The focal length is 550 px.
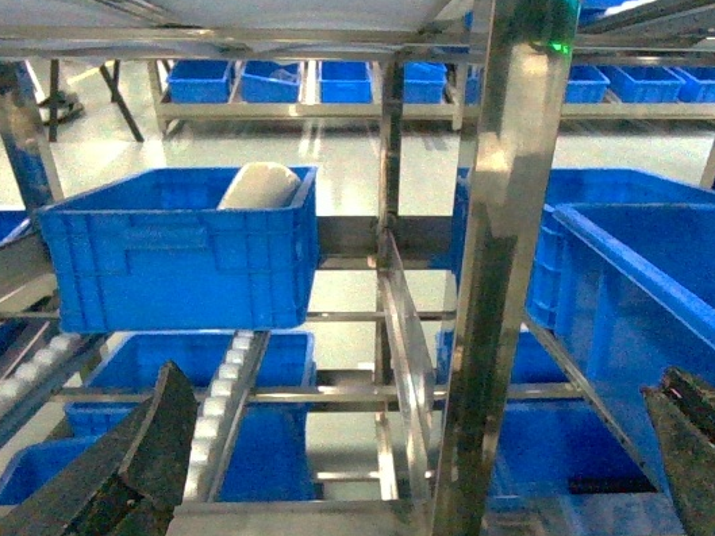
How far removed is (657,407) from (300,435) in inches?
38.71

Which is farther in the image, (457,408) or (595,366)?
(595,366)

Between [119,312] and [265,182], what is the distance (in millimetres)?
373

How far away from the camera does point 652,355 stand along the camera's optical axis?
0.46 metres

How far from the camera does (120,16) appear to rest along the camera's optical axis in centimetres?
43.5

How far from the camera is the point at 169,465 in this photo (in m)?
0.09

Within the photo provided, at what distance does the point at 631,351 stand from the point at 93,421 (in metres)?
0.88

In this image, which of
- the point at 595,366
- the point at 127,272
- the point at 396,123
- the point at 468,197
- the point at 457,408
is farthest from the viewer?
the point at 396,123

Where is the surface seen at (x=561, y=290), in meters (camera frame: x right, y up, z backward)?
(0.248, -0.028, -0.655)

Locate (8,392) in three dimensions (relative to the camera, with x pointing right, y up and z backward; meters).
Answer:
(-0.388, -0.139, -0.623)

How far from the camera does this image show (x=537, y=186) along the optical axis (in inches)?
10.49

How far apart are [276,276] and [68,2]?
0.40 metres

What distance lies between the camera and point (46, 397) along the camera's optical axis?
66.3cm

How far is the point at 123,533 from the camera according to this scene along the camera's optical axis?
0.263 ft

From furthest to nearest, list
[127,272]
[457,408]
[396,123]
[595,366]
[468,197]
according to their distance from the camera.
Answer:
[396,123]
[127,272]
[595,366]
[457,408]
[468,197]

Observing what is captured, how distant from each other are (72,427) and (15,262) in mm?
312

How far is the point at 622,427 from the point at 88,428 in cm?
87.7

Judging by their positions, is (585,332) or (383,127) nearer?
(585,332)

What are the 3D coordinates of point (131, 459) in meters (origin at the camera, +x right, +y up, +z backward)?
(-0.033, -0.028, -0.081)

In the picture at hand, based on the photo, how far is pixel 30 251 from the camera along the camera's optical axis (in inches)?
40.80

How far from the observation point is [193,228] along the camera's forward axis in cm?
67.5

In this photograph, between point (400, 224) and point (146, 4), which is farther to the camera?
point (400, 224)

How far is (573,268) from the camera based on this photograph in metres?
0.61
